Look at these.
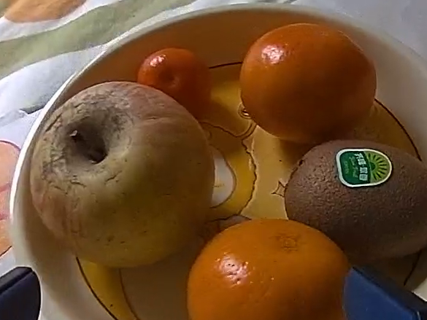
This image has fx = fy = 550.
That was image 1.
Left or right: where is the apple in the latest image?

Left.

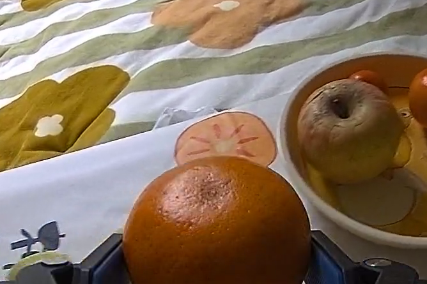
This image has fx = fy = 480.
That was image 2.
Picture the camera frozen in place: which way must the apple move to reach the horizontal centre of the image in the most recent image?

Left.

